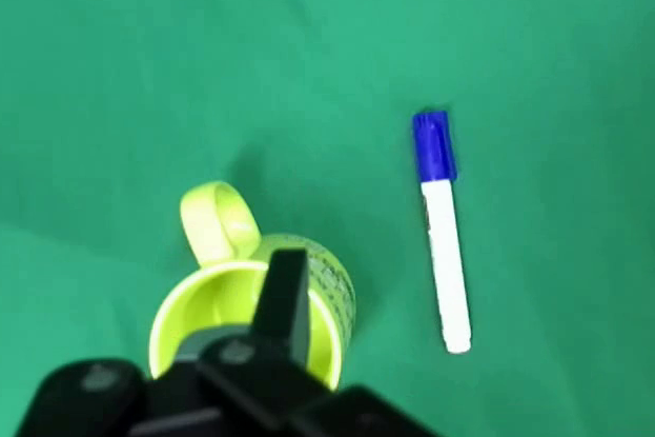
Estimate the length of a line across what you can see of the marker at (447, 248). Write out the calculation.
Real size ~ 13.1 cm
Opposite edges: (428, 112), (463, 352)
Size in the image = sqrt((463 - 428)**2 + (352 - 112)**2) = 243 px
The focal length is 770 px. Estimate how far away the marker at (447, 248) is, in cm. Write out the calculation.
Distance from the camera = focal length * real size / size in the image = 770 * 13.1 / 243 = 41.5 cm
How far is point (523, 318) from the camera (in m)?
0.426
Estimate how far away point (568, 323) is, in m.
0.425
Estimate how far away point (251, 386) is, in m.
0.108
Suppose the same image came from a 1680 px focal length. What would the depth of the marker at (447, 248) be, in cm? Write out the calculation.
Distance from the camera = focal length * real size / size in the image = 1680 * 13.1 / 243 = 90.6 cm
